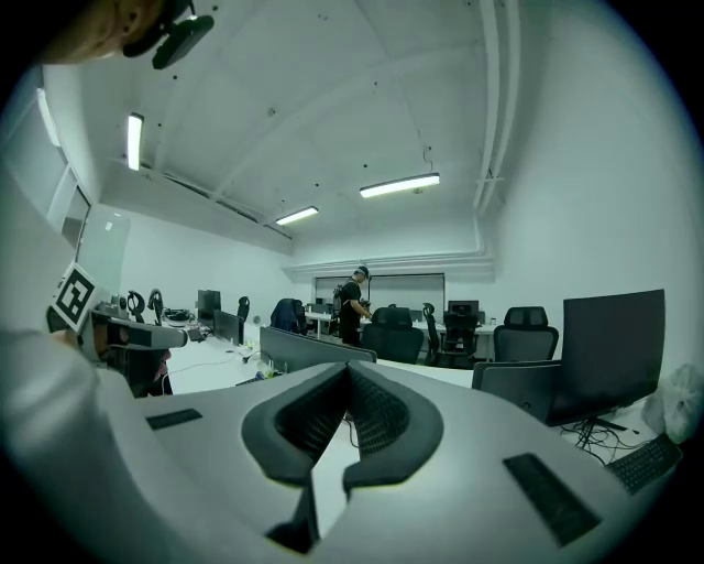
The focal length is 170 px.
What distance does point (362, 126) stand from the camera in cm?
178.5

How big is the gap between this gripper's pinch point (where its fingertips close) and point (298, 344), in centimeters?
81.6

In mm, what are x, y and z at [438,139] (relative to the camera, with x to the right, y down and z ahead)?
(1251, -1982, 1783)

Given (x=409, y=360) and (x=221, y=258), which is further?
(x=221, y=258)

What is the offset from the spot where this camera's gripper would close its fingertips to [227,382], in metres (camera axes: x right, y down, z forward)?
(-0.620, 0.476, 0.547)

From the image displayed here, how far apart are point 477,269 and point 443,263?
2.351 feet

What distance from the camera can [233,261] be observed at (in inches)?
139.28

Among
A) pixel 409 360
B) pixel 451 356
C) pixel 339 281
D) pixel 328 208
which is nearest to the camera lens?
pixel 409 360

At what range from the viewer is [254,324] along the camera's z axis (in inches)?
87.84

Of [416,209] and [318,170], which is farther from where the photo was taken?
[416,209]

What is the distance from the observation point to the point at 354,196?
10.784 feet

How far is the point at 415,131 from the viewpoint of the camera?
1.75 meters

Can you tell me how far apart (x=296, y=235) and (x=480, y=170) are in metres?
5.01

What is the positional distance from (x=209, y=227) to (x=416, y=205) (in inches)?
181.82

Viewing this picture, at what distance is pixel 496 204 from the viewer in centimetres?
228.2

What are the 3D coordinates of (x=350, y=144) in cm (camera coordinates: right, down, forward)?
(0.4, -202.8, 211.8)

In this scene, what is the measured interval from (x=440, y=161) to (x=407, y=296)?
2.72 meters

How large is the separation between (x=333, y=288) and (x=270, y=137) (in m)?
3.75

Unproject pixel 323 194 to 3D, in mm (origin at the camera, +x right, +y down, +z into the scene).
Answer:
(-554, -1797, 3289)

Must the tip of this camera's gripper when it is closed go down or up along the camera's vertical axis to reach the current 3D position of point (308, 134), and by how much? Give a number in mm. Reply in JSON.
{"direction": "up", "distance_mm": 2154}

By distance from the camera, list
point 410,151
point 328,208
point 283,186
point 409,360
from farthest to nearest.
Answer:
point 328,208
point 283,186
point 410,151
point 409,360

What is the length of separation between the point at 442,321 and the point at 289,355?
3.28 m

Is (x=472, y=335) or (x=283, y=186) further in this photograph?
(x=283, y=186)

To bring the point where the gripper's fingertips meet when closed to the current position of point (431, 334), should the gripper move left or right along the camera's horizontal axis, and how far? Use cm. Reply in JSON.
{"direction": "right", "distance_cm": 105.0}

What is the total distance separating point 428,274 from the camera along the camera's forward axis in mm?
3441

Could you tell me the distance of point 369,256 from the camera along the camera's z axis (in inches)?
139.30

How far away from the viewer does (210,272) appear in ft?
9.92
